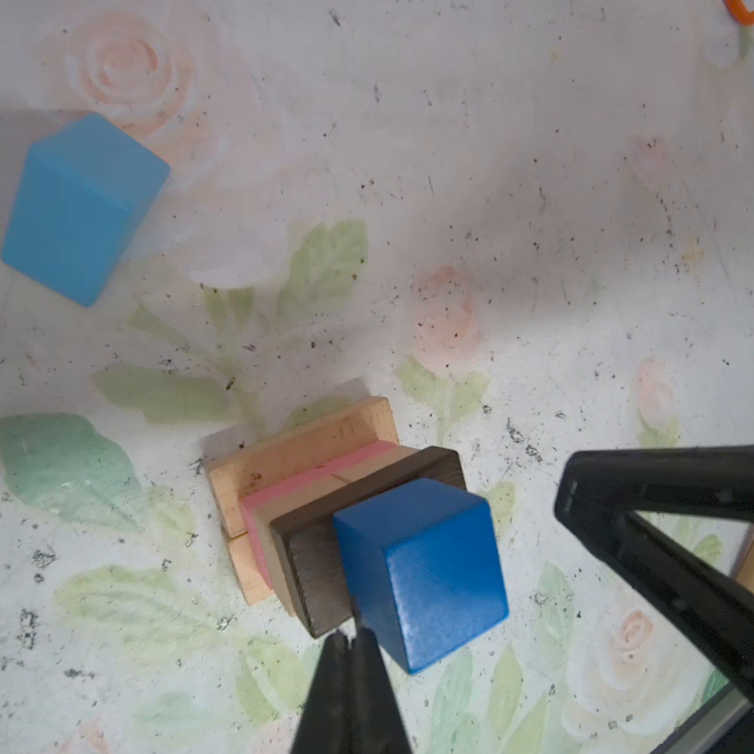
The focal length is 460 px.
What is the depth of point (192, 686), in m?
0.174
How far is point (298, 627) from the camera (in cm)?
19.1
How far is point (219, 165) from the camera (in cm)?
17.3
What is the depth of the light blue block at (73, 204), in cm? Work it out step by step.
Actual size ≈ 5.4 cm
Endpoints: (32, 277), (117, 128)
Size in pixels = √((117 - 32)² + (277 - 128)²) = 172 px
Depth = focal length · actual size / size in pixels = 460 · 5.4 / 172 = 14.4 cm
